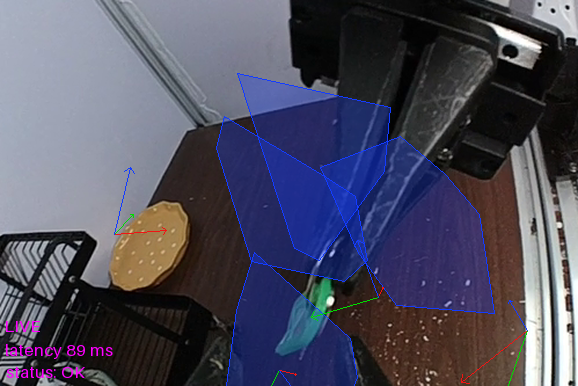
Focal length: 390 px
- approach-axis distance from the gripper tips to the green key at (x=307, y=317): 0.008 meters
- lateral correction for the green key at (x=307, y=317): right: 0.005 meters
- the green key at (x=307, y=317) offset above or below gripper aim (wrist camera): up: 0.006 meters
